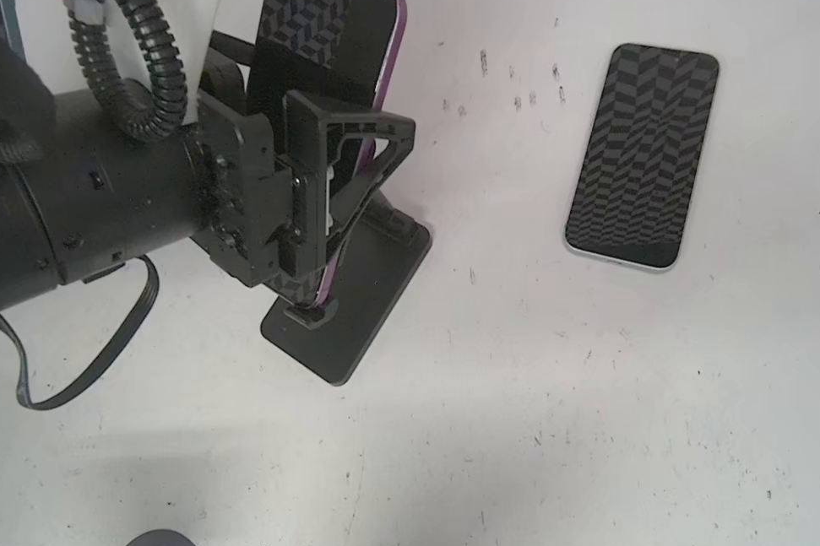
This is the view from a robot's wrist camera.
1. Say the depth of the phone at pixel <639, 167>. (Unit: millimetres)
Roughly 374 millimetres.
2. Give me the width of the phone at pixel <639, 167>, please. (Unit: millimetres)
Roughly 70 millimetres.
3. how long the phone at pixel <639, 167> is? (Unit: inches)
Roughly 6.0 inches.
